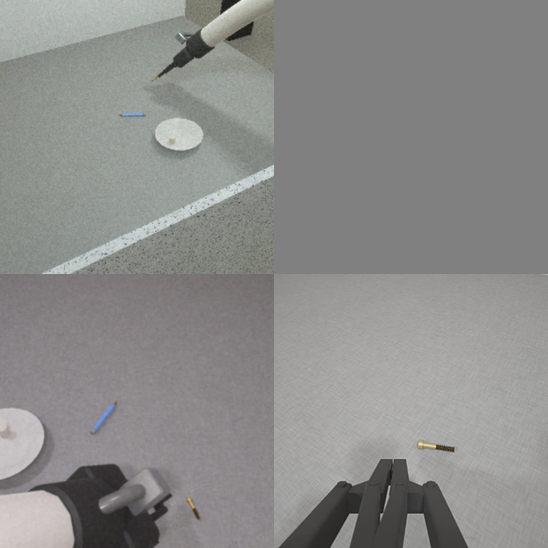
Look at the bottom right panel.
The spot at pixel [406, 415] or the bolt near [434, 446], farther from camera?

The spot at pixel [406, 415].

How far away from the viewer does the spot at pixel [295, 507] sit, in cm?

17.9 centimeters.

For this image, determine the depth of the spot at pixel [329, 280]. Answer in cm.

48.9 centimeters.

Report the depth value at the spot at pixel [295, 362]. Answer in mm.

305 millimeters.

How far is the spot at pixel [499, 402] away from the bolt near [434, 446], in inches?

3.7 inches.

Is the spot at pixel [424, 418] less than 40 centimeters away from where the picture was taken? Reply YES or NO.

YES.

